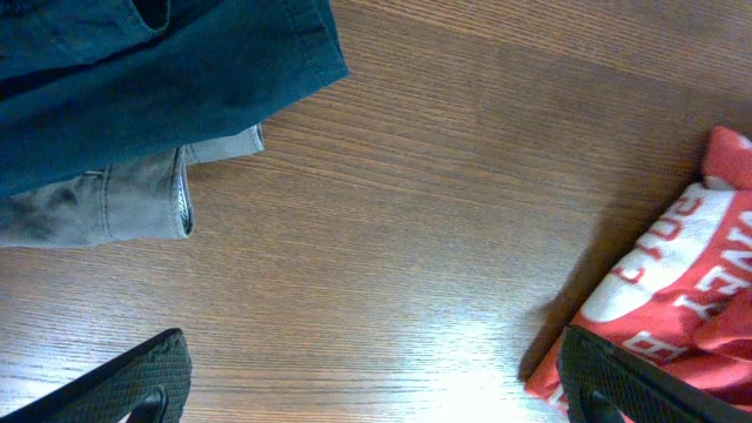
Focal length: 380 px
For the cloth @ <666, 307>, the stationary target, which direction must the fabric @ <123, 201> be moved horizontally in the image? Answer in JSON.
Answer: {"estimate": "right"}
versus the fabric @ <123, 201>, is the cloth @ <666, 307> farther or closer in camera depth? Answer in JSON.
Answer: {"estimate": "farther"}
